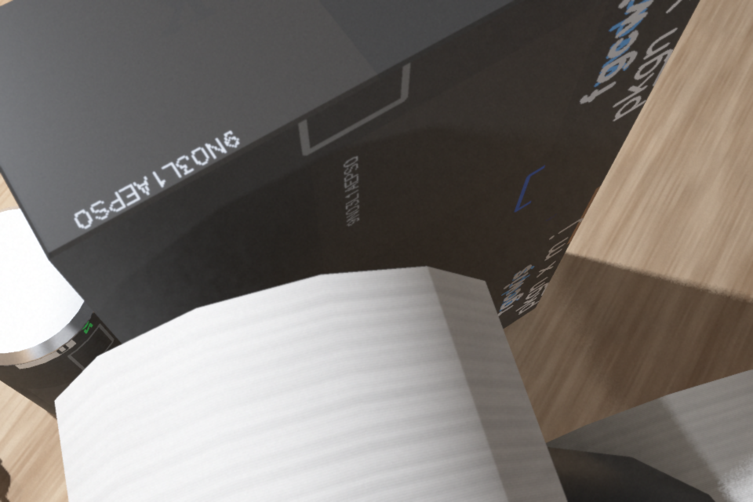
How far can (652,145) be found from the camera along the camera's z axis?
51.2 cm

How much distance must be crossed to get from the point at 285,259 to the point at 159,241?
49 millimetres

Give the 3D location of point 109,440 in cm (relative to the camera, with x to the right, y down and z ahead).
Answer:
(-4.9, 3.5, 15.4)

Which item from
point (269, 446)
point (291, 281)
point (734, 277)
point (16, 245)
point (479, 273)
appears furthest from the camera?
point (734, 277)

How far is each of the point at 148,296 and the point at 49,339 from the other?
7.12 inches

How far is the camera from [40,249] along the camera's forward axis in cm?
36.0

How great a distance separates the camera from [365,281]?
159 mm

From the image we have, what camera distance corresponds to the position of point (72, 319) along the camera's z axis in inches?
13.69

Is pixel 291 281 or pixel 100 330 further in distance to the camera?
pixel 100 330

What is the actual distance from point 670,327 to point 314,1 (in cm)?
35.2

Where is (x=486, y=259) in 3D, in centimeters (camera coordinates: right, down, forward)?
(4.3, 0.3, 32.5)

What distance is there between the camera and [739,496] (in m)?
0.21

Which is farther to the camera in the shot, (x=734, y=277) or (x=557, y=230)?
(x=734, y=277)

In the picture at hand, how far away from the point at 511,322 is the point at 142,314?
301 mm

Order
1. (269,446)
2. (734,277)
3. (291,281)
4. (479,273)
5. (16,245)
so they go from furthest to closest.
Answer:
(734,277)
(16,245)
(479,273)
(291,281)
(269,446)

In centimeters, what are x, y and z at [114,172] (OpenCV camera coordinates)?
(-5.0, -1.5, 15.8)

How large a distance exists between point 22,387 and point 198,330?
0.872ft

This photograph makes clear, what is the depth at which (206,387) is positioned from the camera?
0.15 m

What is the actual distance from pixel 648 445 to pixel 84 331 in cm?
23.7

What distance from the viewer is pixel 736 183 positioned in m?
0.50

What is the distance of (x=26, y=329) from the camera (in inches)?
13.61

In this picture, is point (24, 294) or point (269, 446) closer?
point (269, 446)

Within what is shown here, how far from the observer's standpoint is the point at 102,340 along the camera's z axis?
0.37 m
